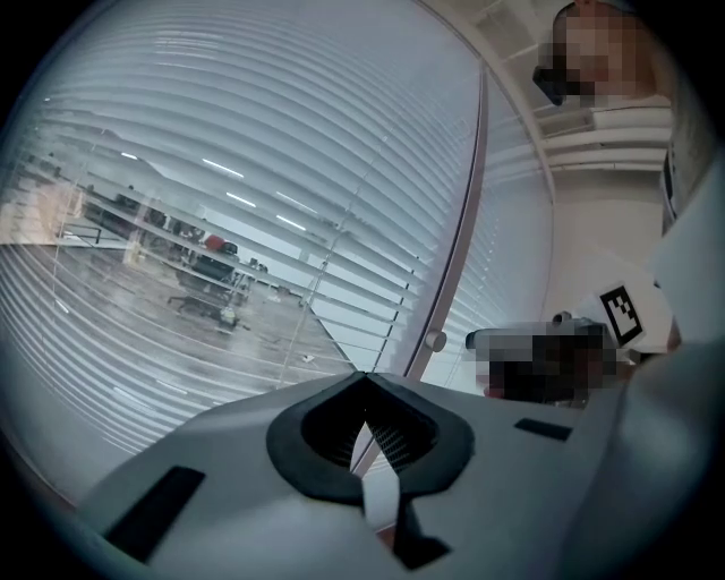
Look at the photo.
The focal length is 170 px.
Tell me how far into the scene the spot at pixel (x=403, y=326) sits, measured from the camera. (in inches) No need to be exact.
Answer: About 9 in.
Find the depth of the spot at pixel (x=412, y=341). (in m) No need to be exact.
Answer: That's 0.24 m.
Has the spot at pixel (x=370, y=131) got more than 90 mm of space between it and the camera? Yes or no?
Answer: yes
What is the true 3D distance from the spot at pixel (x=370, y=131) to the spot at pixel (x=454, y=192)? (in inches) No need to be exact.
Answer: Somewhere around 7 in.
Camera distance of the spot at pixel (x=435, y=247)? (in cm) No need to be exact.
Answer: It's 24 cm away.
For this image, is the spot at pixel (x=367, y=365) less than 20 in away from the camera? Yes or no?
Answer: yes
